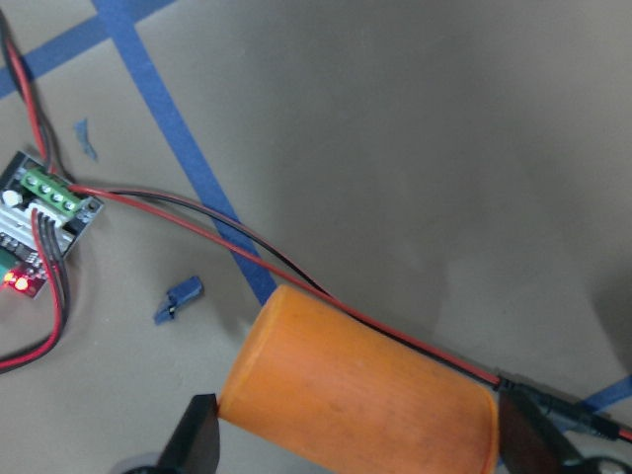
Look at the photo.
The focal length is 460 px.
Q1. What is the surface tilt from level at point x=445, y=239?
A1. 0°

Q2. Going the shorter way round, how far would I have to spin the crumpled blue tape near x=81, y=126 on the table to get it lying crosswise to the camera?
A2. 78°

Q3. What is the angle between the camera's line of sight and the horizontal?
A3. 83°

